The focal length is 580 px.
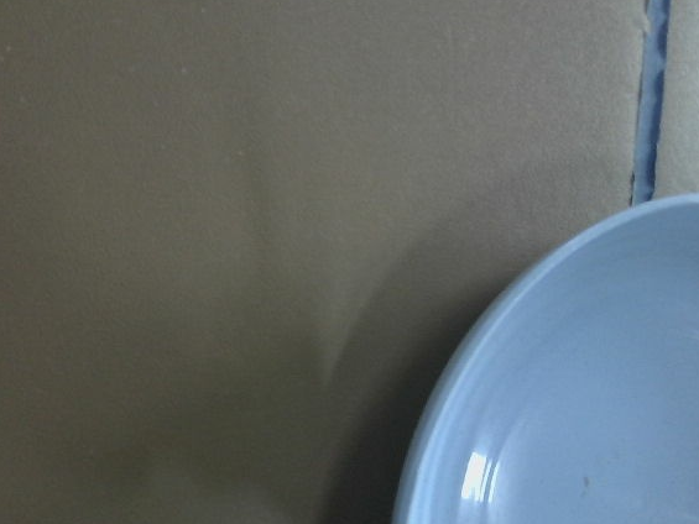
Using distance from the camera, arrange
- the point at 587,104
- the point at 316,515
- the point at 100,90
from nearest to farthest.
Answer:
the point at 100,90, the point at 316,515, the point at 587,104

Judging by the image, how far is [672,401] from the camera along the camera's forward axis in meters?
0.19

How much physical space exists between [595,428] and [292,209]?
11.9 centimetres

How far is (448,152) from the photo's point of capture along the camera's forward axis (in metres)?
0.16

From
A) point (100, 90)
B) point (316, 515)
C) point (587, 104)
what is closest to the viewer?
point (100, 90)

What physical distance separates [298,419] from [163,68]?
0.312 feet

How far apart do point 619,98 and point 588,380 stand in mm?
90

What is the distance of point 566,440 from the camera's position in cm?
17.9

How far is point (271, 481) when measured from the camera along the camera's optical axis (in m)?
0.15

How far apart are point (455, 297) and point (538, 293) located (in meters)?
0.02

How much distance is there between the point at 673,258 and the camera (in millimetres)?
182

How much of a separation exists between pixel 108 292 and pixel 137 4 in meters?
0.07

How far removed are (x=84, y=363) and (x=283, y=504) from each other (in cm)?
6.3

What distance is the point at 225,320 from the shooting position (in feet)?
0.48

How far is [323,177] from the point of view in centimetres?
15.3

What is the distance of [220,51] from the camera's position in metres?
0.14

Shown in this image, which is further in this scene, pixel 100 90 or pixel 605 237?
pixel 605 237

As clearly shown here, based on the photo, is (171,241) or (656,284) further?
(656,284)

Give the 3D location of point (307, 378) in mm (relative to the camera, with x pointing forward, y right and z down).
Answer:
(154, -11, 31)

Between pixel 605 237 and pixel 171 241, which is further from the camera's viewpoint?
pixel 605 237

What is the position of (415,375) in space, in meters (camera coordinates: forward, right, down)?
(0.165, 0.019, 0.032)

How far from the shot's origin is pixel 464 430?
0.540 feet

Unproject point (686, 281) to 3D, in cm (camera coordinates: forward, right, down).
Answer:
(18.6, 10.9, 0.6)
